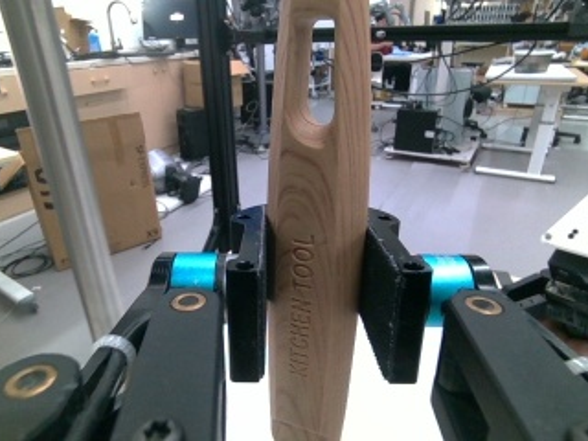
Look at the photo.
<question>How far away from the viewer does point [120, 32] sit? (Unit: m) No need to be exact.</question>
<answer>Somewhere near 3.1m.</answer>
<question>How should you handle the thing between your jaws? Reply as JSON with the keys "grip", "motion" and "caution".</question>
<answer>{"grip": "firm, with both jaws flat against its sides", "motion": "slow and steady", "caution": "avoid squeezing hard enough to dent the wood"}</answer>
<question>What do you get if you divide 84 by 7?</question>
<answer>12</answer>
<question>If I'm looking through this camera, how far away is the smooth wooden handle located at [316, 228]? (Unit: m) No need to be exact.</question>
<answer>Its depth is about 0.1m.</answer>
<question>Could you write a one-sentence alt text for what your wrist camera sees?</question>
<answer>A robot gripper holds an upright wooden utensil between its two black jaws in a cluttered lab.</answer>
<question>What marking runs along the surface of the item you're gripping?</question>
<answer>The engraved words "KITCHEN TOOL"</answer>
